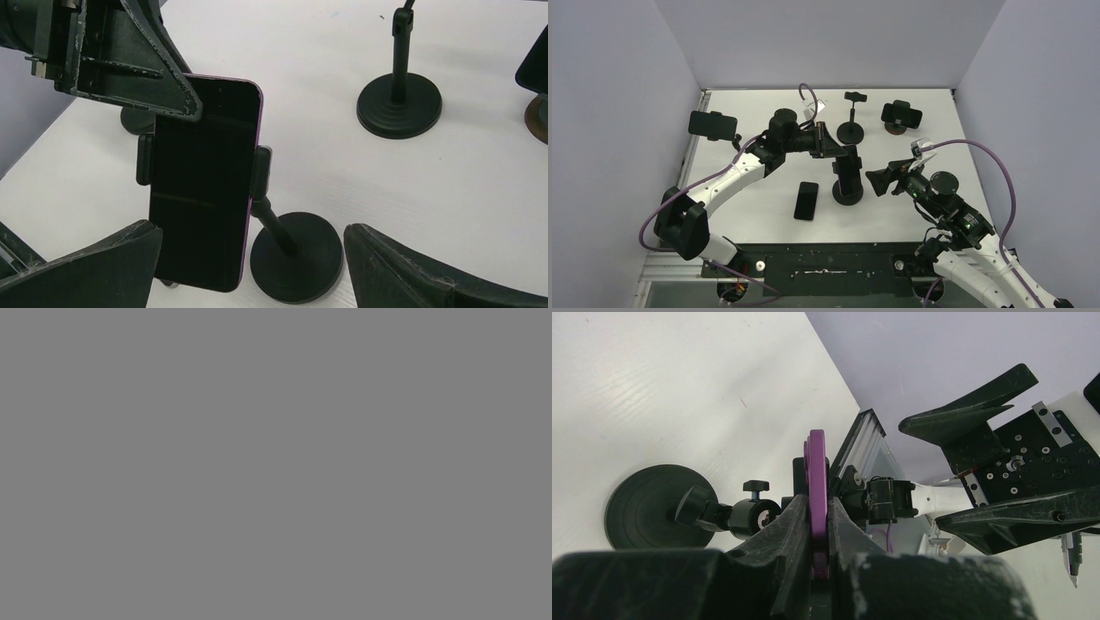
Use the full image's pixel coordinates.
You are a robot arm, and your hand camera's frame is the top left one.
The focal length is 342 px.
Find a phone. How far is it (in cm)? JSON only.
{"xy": [202, 186], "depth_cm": 23.1}
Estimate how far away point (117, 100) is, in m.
0.218
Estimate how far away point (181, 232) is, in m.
0.238
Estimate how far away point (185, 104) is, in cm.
21.8
